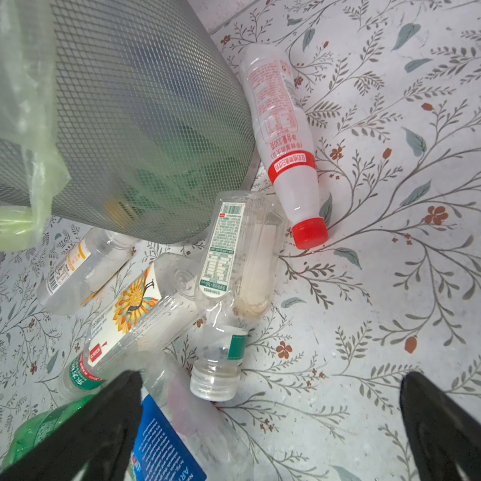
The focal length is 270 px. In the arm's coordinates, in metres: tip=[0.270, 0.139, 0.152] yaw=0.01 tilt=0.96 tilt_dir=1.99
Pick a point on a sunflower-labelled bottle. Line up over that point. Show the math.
Sunflower-labelled bottle: at (153, 311)
Going straight down, the gripper lands at: (360, 367)
Error right in the image ≈ -0.157 m
Error up in the image ≈ 0.042 m
Image right, in the arm's axes = (cos(yaw), sin(yaw)) = (cos(0.01), sin(0.01)) = (1.000, 0.010)
Image up, in the arm's axes = (-sin(yaw), cos(yaw)) = (-0.010, 1.000)
Move = error right × image right + error up × image up = -0.157 × (1.000, 0.010) + 0.042 × (-0.010, 1.000) = (-0.157, 0.040) m
Target = tip + move = (0.270, 0.139) + (-0.157, 0.040) = (0.113, 0.179) m
Length of the move = √((-0.157)² + 0.040²) = 0.162 m
Lined up before moving (within 0.02 m)? 0.162 ≥ 0.02, so no
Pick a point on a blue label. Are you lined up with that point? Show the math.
Blue label: at (161, 458)
Going straight down, the gripper lands at: (360, 367)
Error right in the image ≈ -0.128 m
Error up in the image ≈ -0.054 m
Image right, in the arm's axes = (cos(yaw), sin(yaw)) = (cos(0.01), sin(0.01)) = (1.000, 0.010)
Image up, in the arm's axes = (-sin(yaw), cos(yaw)) = (-0.010, 1.000)
Move = error right × image right + error up × image up = -0.128 × (1.000, 0.010) + (-0.054) × (-0.010, 1.000) = (-0.127, -0.055) m
Target = tip + move = (0.270, 0.139) + (-0.127, -0.055) = (0.143, 0.084) m
Length of the move = √((-0.127)² + (-0.055)²) = 0.138 m
Lined up (within 0.02 m)? 0.138 ≥ 0.02, so no
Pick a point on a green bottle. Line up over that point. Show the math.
Green bottle: at (39, 426)
Going straight down, the gripper lands at: (360, 367)
Error right in the image ≈ -0.319 m
Error up in the image ≈ -0.055 m
Image right, in the arm's axes = (cos(yaw), sin(yaw)) = (cos(0.01), sin(0.01)) = (1.000, 0.010)
Image up, in the arm's axes = (-sin(yaw), cos(yaw)) = (-0.010, 1.000)
Move = error right × image right + error up × image up = -0.319 × (1.000, 0.010) + (-0.055) × (-0.010, 1.000) = (-0.318, -0.058) m
Target = tip + move = (0.270, 0.139) + (-0.318, -0.058) = (-0.048, 0.081) m
Length of the move = √((-0.318)² + (-0.058)²) = 0.323 m
Lined up before moving (within 0.02 m)? 0.323 ≥ 0.02, so no
